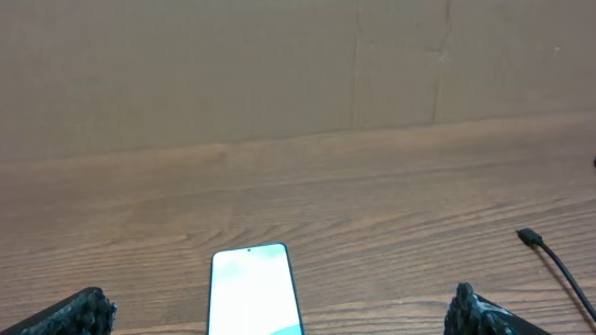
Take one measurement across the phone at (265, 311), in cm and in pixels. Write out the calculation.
Real span ≈ 7.5 cm
Endpoints: (209, 311), (299, 311)
Span in the image = 299 − 209 = 90 px
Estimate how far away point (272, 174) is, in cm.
51.5
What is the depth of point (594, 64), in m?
0.607
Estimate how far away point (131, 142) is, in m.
0.620
